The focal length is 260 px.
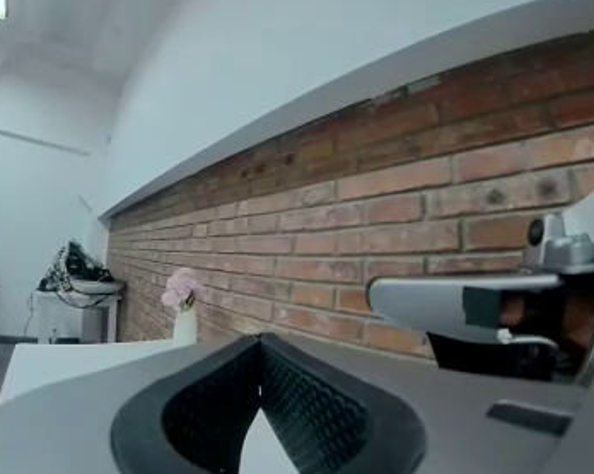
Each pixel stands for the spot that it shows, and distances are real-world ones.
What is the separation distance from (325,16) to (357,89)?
0.197 metres

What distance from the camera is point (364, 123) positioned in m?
0.535

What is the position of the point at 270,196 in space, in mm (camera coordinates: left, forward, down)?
(73, 709, -112)

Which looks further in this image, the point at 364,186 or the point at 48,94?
the point at 48,94

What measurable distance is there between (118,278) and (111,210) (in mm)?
582

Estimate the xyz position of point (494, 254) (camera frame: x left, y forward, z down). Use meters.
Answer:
(-0.309, 0.364, 0.033)

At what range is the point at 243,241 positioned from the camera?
767mm

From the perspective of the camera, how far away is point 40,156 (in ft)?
5.814

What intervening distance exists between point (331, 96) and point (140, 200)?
5.306 feet

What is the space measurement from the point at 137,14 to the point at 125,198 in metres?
1.748

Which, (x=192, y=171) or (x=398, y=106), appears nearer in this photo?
(x=398, y=106)

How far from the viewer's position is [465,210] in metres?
0.399

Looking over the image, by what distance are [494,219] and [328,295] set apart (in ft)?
1.121

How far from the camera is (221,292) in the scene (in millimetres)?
810

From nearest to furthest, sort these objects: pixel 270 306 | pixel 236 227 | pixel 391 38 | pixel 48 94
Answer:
pixel 391 38, pixel 270 306, pixel 236 227, pixel 48 94

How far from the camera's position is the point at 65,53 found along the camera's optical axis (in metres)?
1.713

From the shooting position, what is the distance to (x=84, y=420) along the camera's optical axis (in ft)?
0.152

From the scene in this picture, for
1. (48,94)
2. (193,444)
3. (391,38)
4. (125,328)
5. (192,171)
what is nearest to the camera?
(193,444)

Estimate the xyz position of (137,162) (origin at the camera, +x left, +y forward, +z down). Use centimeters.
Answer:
(90.7, 125.8, -42.0)

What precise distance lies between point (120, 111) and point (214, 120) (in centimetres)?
236.9

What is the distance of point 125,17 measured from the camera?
150.3cm

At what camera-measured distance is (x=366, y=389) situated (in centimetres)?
7.3
